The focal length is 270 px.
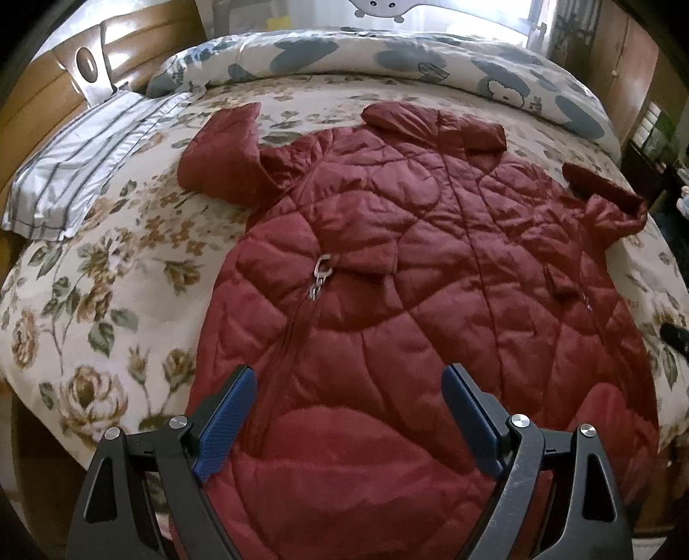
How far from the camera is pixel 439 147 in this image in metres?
0.365

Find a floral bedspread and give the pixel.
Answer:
(107, 301)

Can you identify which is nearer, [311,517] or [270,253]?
[311,517]

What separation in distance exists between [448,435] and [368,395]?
64 mm

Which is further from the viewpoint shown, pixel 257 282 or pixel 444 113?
pixel 444 113

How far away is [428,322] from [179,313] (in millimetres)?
247

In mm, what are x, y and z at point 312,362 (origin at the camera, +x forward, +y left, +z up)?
(188, 25, -48)

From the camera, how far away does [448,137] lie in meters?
0.368

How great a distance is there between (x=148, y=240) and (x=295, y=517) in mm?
383

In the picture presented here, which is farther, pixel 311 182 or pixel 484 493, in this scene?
pixel 311 182

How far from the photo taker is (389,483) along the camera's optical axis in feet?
0.450

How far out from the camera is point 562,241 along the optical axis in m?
0.270

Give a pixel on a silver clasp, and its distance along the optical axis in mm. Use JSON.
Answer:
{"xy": [321, 275], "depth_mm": 231}

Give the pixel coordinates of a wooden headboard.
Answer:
[56, 86]

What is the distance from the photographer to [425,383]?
178mm

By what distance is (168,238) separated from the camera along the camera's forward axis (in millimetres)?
308

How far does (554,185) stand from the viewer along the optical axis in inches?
13.85

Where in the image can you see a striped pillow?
[86, 168]

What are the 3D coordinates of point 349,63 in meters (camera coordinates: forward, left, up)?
(0.613, -0.008, 0.722)

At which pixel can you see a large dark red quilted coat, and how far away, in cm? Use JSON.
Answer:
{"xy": [409, 267], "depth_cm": 23.1}

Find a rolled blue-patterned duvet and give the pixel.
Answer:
(387, 56)

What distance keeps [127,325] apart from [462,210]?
0.418 metres

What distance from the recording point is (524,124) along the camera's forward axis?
559 mm
